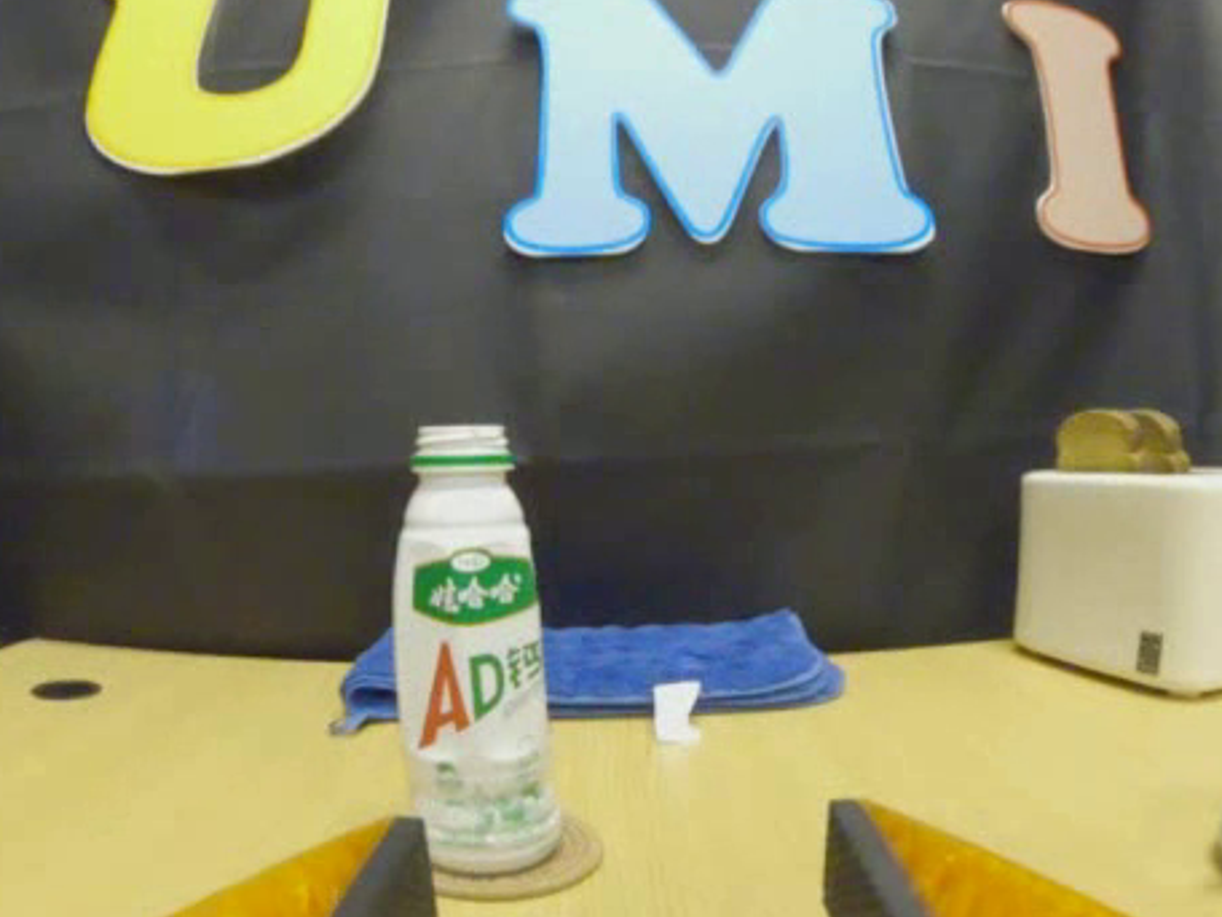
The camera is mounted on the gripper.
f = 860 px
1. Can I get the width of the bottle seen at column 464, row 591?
Close to 5.7 cm.
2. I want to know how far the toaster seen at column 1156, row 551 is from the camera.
Depth: 49.7 cm.
